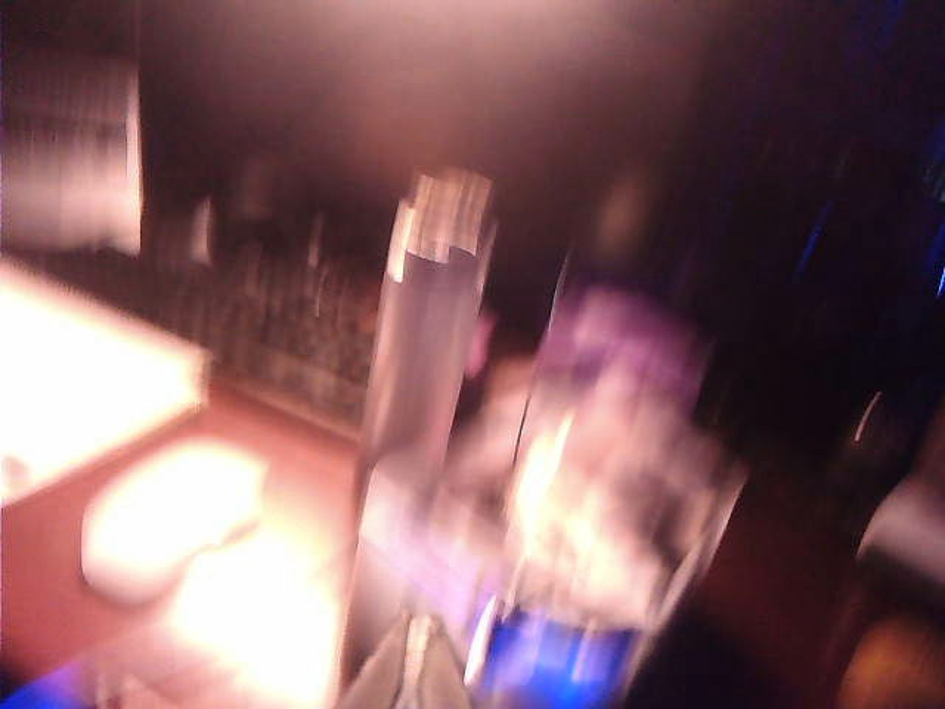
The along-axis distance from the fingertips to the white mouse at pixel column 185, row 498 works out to 0.269m.
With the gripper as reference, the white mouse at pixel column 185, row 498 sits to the left.
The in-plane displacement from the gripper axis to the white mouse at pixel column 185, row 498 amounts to 0.187m left and 0.212m down.
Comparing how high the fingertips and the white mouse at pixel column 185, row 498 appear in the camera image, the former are lower.
